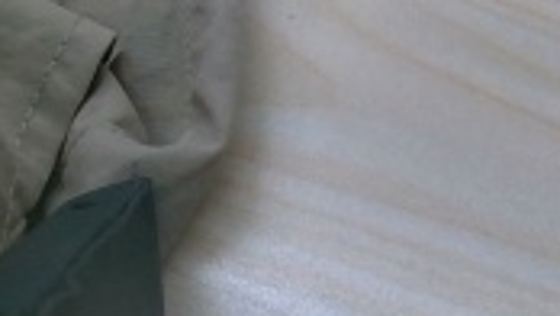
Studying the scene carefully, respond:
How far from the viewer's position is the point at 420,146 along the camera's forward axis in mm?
119

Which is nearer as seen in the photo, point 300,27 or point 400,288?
point 400,288

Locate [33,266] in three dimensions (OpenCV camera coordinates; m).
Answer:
(-0.025, 0.011, 0.074)

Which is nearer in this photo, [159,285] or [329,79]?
[159,285]

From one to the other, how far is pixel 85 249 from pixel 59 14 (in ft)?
0.16

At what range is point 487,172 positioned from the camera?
11.6 cm

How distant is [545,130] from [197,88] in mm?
60

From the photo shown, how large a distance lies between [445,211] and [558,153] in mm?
23

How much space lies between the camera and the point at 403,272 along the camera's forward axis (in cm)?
10.8

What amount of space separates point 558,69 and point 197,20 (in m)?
0.07

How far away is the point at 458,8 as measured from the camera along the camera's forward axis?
134mm

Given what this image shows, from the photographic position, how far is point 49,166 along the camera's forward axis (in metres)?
0.10

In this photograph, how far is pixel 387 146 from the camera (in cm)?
12.0

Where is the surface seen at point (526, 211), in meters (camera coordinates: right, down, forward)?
(0.041, 0.009, 0.111)

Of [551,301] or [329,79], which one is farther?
[329,79]

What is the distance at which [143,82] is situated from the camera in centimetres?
11.4

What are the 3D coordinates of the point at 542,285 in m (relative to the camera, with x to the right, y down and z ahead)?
(0.041, 0.020, 0.105)

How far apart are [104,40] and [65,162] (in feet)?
0.07

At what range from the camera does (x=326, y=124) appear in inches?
4.86

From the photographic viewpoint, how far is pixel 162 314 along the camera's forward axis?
10.8cm

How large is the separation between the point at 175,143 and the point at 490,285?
5.3 cm
